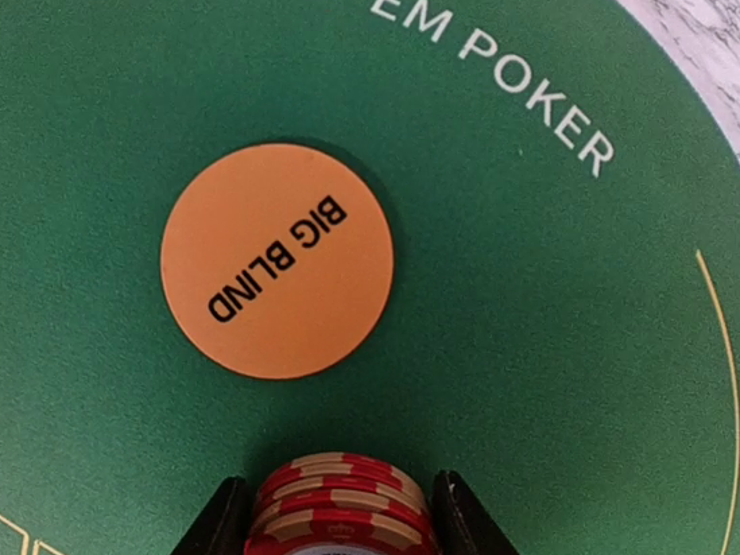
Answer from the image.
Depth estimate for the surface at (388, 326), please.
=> 10.0 cm
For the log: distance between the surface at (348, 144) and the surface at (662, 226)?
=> 8.6 cm
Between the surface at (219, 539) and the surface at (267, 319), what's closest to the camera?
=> The surface at (219, 539)
